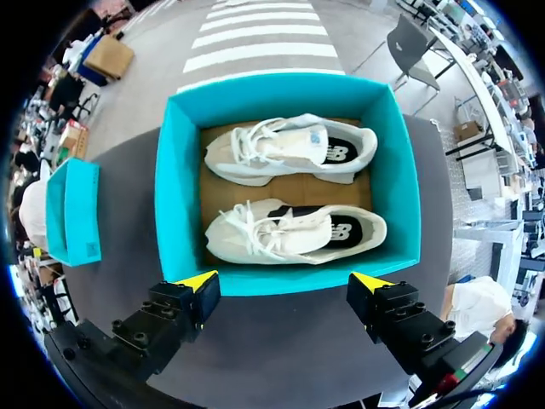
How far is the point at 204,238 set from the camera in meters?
0.335

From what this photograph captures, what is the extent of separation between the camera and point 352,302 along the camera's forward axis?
104mm

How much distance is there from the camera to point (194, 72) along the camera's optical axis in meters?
1.116

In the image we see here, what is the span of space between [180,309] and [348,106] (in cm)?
38.1

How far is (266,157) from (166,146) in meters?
0.153

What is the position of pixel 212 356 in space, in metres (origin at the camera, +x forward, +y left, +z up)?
(0.325, 0.190, -0.387)

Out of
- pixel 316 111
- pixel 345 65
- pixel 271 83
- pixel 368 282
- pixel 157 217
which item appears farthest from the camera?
pixel 345 65

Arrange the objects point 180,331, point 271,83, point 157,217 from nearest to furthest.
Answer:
point 180,331 → point 157,217 → point 271,83

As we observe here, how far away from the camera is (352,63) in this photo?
1.173 metres

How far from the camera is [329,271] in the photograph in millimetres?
244

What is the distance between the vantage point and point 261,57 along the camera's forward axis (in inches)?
44.76

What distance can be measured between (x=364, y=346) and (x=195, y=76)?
200.0 centimetres

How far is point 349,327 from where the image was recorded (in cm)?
33.9

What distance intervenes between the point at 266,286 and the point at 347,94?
33.2cm

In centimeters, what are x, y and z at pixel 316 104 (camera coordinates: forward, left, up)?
(29.2, -6.0, 19.7)

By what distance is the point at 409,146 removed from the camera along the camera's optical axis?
21.2cm

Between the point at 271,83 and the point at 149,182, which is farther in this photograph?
the point at 149,182

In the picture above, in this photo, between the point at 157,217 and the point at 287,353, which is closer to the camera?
the point at 157,217

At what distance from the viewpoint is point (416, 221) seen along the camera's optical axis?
213mm

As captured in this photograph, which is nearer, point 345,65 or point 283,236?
point 283,236

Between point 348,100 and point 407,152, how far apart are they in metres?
0.147

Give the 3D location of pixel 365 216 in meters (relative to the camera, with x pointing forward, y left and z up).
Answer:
(0.248, -0.121, -0.010)

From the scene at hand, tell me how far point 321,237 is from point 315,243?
12mm
